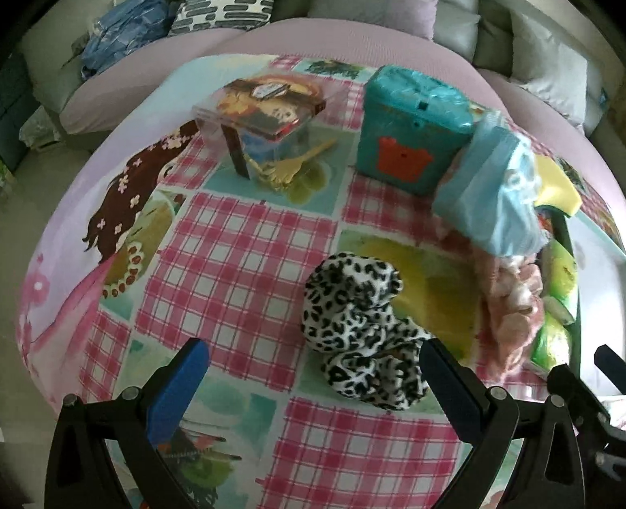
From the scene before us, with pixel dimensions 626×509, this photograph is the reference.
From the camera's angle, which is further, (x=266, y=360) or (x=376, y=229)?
(x=376, y=229)

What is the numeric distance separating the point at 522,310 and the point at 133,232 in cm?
29.7

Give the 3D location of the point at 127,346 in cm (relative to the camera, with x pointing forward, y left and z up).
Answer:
(13.3, 13.3, -6.3)

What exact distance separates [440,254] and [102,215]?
1.002 feet

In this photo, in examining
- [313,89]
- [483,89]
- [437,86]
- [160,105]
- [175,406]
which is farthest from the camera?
[483,89]

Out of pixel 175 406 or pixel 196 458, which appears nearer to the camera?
pixel 175 406

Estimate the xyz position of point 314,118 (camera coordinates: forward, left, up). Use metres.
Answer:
(0.159, -0.001, 0.097)

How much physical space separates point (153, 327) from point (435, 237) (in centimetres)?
21.8

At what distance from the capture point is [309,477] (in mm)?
101

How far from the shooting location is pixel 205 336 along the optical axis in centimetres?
14.1

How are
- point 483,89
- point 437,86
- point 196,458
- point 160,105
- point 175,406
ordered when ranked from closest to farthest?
point 175,406 → point 196,458 → point 437,86 → point 160,105 → point 483,89

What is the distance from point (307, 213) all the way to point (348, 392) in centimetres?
12.6

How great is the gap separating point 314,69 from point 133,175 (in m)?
0.289

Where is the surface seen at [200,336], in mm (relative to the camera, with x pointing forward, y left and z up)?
(141, 72, -51)

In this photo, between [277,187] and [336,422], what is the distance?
0.172 m

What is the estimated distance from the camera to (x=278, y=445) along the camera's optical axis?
11.2 centimetres

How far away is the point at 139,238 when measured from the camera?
17.0 cm

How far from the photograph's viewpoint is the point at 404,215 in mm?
186

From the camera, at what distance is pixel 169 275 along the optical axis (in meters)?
0.157

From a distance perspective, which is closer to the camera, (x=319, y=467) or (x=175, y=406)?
(x=175, y=406)

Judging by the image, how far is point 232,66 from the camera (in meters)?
0.310

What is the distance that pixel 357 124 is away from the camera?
0.240m

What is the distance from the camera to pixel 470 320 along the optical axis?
149 mm
